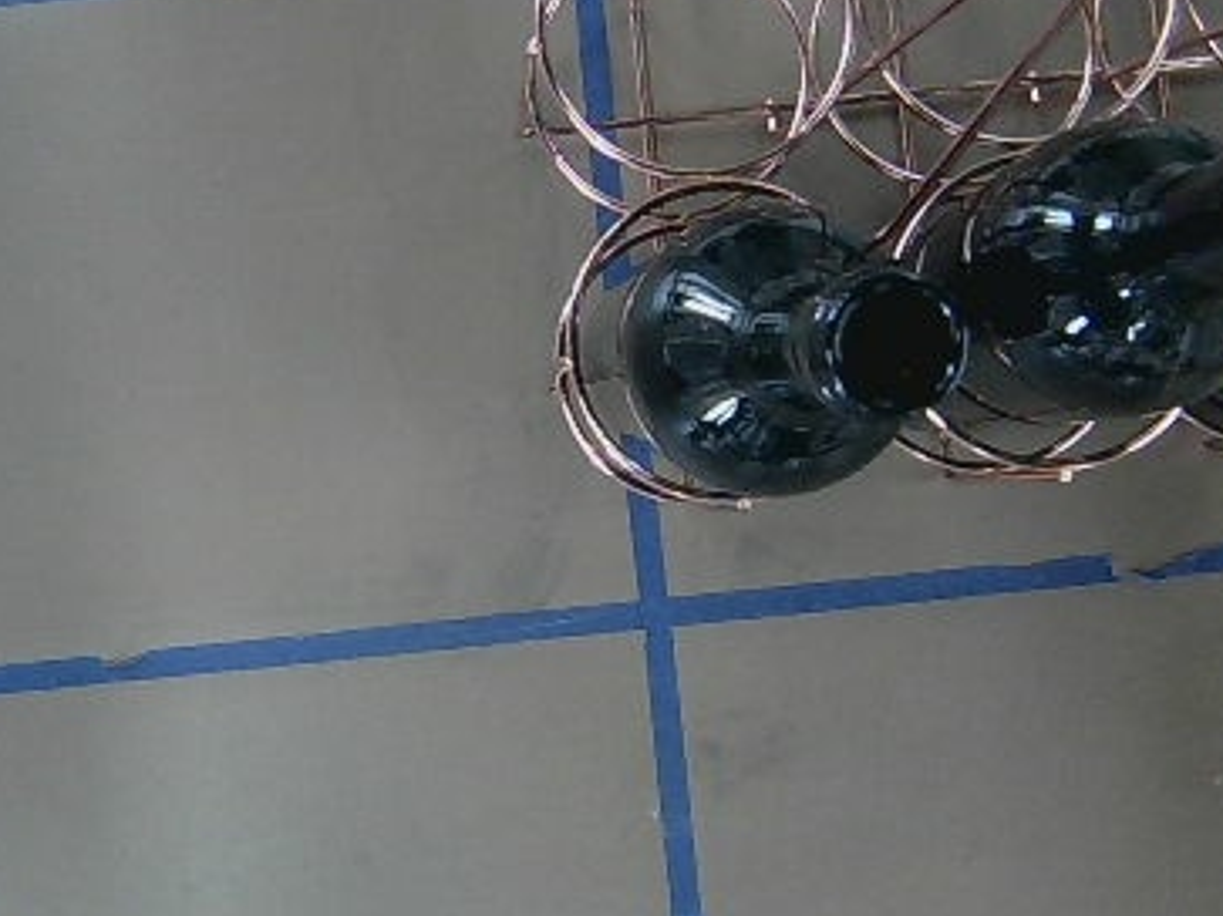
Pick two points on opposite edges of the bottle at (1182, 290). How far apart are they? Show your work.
Actual span ≈ 6.5 cm
Edge pixels: (1169, 125), (1191, 403)
Span in the image = √((1191 − 1169)² + (403 − 125)²) = 279 px
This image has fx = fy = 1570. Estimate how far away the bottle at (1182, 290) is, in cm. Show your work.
Distance = focal length × actual span / span in the image = 1570 × 6.5 / 279 = 36.6 cm
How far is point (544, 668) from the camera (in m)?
0.53
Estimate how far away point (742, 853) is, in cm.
52.4
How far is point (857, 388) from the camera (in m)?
0.28
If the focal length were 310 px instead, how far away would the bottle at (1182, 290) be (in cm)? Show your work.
Distance = focal length × actual span / span in the image = 310 × 6.5 / 279 = 7.2 cm
